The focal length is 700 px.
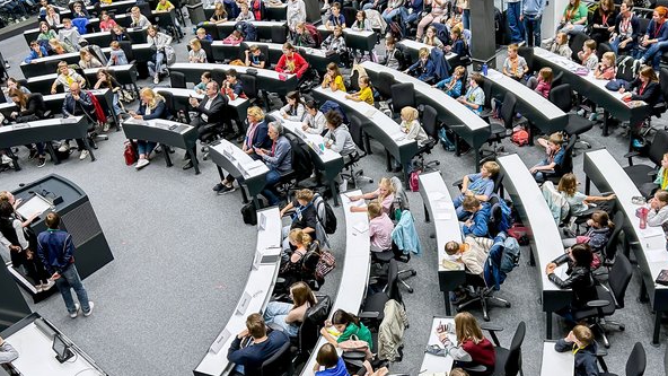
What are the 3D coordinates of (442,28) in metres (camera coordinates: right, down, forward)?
(2.11, -3.08, 13.57)

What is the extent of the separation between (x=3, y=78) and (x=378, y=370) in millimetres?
14983

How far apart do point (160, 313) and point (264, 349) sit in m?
2.73

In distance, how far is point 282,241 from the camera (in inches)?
350

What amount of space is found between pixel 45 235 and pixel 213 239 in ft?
7.95

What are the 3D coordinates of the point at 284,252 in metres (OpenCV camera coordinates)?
(-0.59, 0.78, 8.54)

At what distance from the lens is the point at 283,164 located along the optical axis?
33.7 ft

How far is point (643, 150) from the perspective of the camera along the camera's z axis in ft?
32.9

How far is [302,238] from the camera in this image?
7.97 m

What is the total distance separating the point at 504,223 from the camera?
833 cm

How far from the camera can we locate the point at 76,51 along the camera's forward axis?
16866 millimetres

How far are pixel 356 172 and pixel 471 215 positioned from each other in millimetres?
2881

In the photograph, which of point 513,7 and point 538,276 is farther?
point 513,7

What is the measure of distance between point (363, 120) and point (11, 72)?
11.6m

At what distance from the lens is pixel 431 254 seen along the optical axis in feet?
29.5

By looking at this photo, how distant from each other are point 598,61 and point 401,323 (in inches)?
270

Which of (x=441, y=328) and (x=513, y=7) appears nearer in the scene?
(x=441, y=328)

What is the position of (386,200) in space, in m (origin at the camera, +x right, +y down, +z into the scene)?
(0.65, 0.15, 8.69)

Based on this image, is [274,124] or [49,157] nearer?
[274,124]

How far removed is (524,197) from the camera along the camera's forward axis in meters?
8.59

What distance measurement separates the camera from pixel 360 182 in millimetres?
10829

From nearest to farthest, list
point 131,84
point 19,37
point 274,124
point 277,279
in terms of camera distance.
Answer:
point 277,279 → point 274,124 → point 131,84 → point 19,37

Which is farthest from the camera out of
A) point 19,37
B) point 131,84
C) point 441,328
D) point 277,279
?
point 19,37
